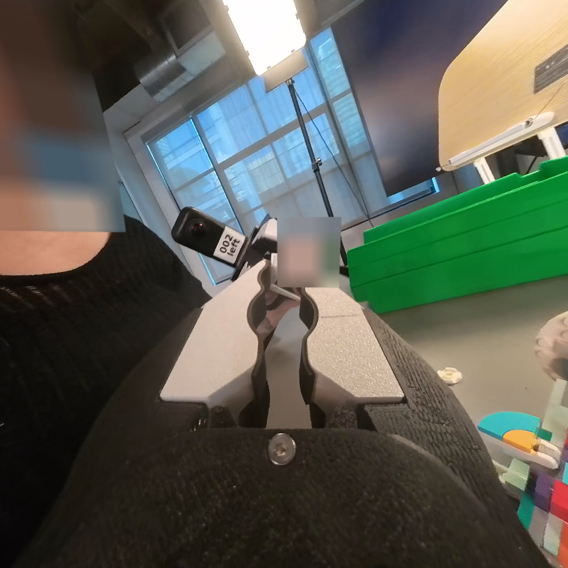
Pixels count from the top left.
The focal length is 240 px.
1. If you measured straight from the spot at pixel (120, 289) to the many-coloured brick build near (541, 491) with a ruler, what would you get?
Estimated: 345 mm.
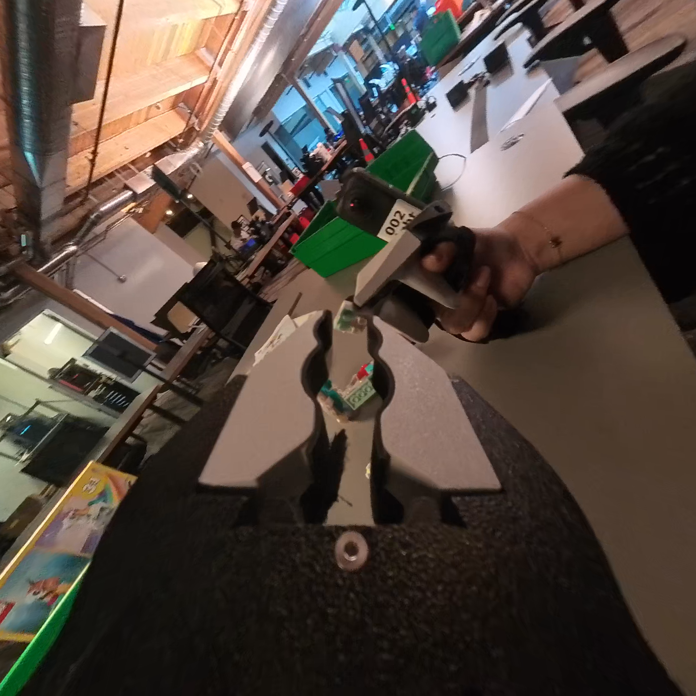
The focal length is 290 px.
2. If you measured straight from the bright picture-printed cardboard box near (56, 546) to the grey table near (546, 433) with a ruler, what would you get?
Estimated: 585 mm.
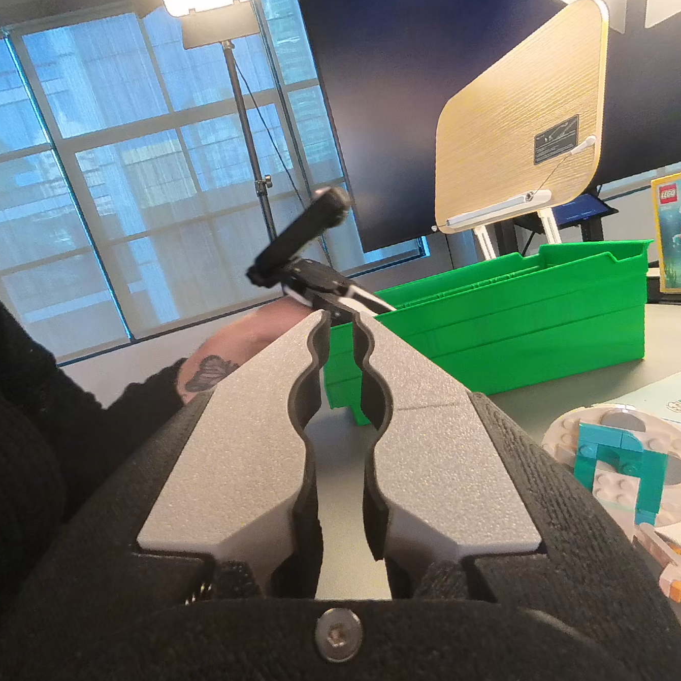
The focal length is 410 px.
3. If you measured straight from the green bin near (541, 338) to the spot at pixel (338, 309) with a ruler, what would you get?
Estimated: 181 mm.
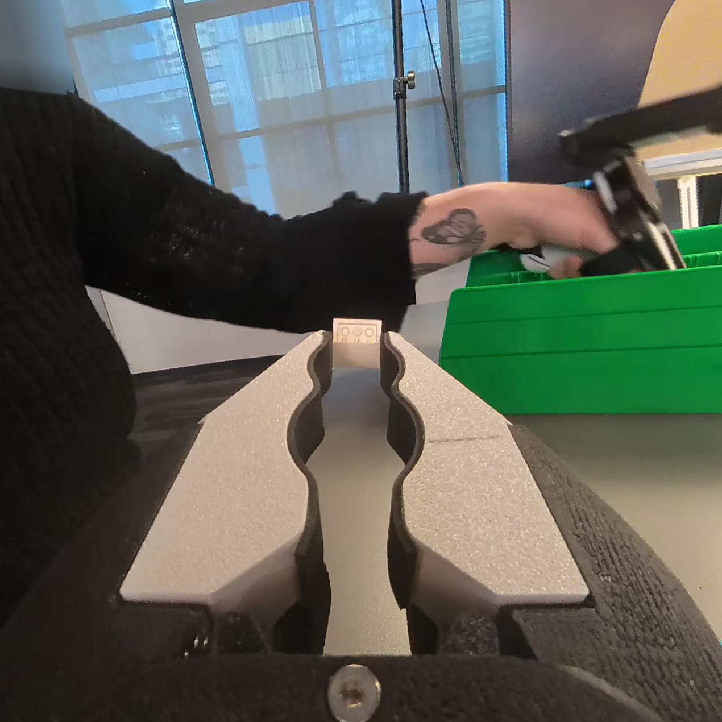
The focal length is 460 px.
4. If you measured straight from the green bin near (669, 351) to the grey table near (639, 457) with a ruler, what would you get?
Estimated: 76 mm.
